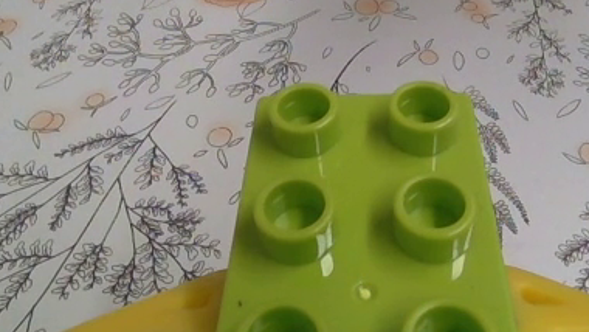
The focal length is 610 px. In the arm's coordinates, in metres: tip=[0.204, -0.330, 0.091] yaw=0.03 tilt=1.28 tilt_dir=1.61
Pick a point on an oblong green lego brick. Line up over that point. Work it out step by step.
Oblong green lego brick: at (371, 233)
Where the gripper would land: (364, 299)
Offset right in the image ≈ 0.001 m
Offset up in the image ≈ -0.005 m (measured parallel to the ground, though from here the point appears above the landing spot)
Image right, in the arm's axes = (cos(yaw), sin(yaw)) = (cos(0.03), sin(0.03)) = (1.000, 0.030)
Image up, in the arm's axes = (-sin(yaw), cos(yaw)) = (-0.030, 1.000)
Move = offset right · image right + offset up · image up = 0.001 · (1.000, 0.030) + (-0.005) · (-0.030, 1.000) = (0.001, -0.005) m
Goal = tip + move = (0.204, -0.330) + (0.001, -0.005) = (0.205, -0.335) m
Distance to move = √(0.001² + (-0.005)²) = 0.005 m
Lined up before moving (within 0.02 m)? 0.005 < 0.02, so yes
